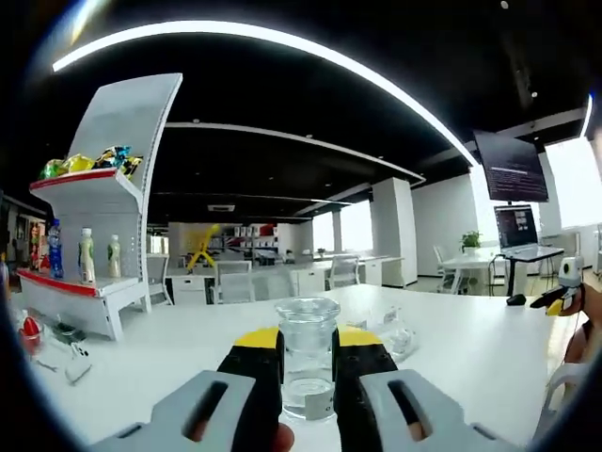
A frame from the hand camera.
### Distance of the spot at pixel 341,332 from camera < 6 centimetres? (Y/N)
N

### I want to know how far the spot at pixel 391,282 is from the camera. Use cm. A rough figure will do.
411 centimetres

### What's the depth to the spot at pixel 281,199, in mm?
5696 millimetres

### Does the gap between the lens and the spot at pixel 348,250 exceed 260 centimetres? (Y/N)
Y

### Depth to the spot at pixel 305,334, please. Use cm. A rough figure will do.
9 centimetres

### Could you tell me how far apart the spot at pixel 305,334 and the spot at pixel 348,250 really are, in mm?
5801 millimetres

